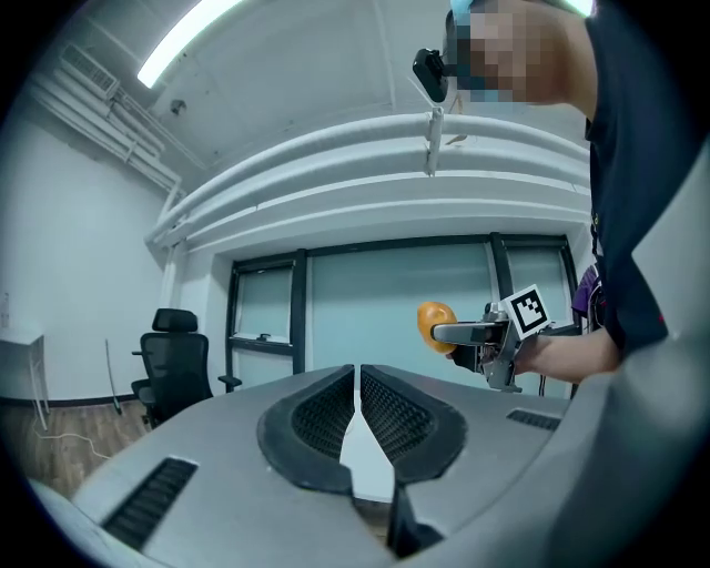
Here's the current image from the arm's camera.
1. distance from camera to point 249,235?
1.41 metres.
2. distance camera point 480,384
1.05 metres.
3. Now determine: point 429,183 or point 438,230, which is farther from the camera?
Point 438,230.
4. Could you tell me how far apart point 429,183 and point 438,230 really are?
0.36 metres.
5. Based on this photo, what's the distance between point 480,384 and point 383,317?
1.00 metres.
6. Determine the distance from point 249,235 to point 352,311.
1.21 metres.
7. What depth does the camera see point 352,311 at?
1.40 metres.
